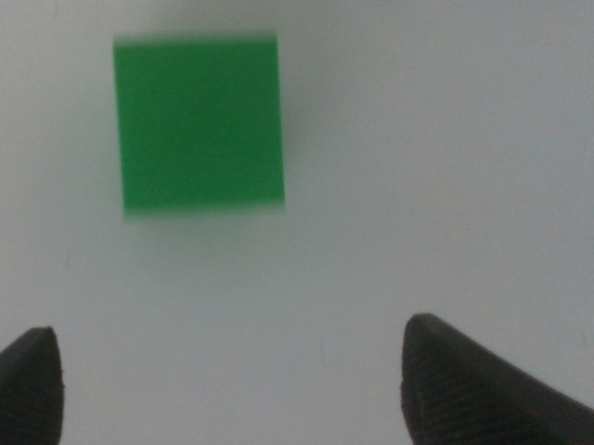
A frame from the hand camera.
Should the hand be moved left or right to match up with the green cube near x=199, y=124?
Pretty sure it's left.

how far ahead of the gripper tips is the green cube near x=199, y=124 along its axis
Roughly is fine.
The green cube near x=199, y=124 is 0.06 metres ahead.

